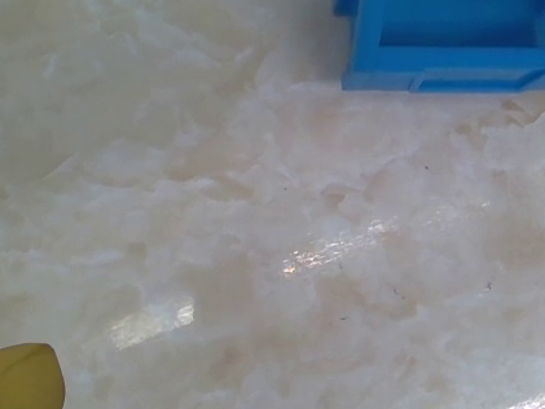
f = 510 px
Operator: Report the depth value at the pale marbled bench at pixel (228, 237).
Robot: 311 millimeters
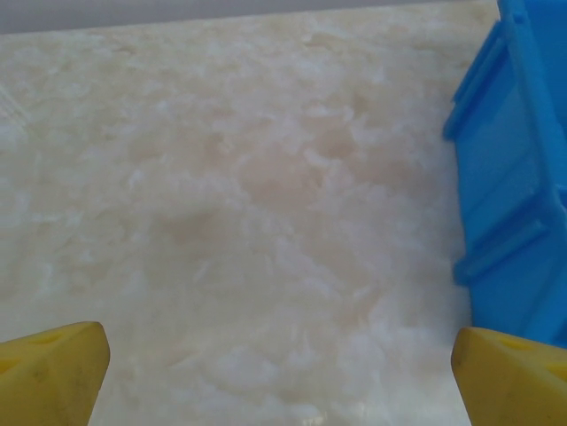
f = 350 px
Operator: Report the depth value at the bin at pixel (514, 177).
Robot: 205 millimeters
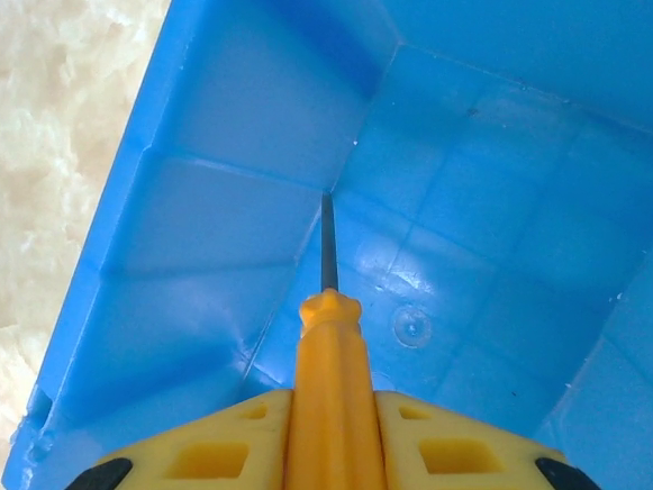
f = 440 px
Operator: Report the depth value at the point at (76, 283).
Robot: 121 millimeters
